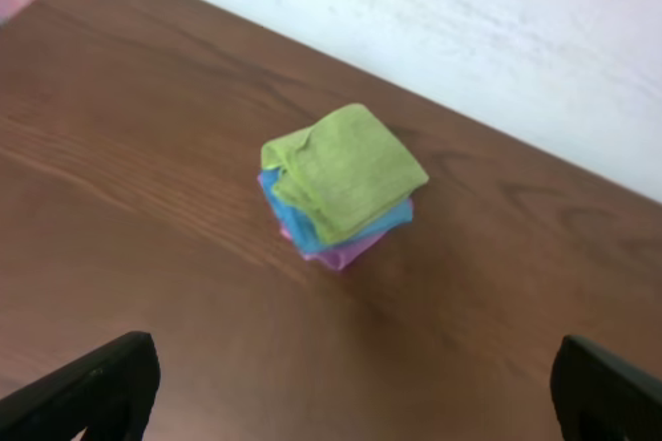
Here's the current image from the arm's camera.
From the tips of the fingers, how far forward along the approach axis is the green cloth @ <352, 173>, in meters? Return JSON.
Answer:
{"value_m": 0.363}
